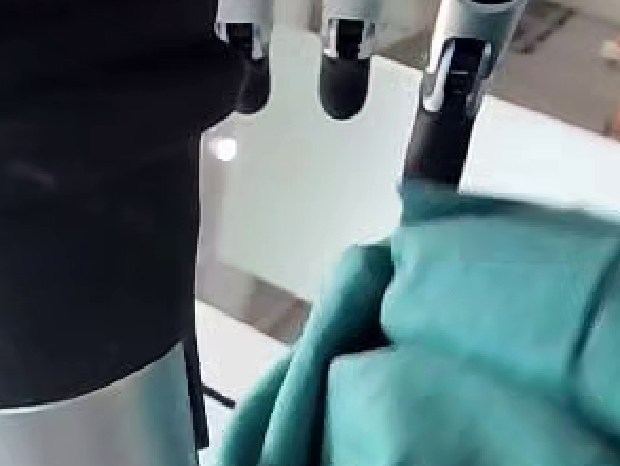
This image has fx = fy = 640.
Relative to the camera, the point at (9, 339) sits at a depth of 6.3 cm.
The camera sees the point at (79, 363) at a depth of 6.7 cm.
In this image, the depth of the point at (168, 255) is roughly 6.8 cm.
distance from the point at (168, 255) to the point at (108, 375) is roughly 1.5 cm
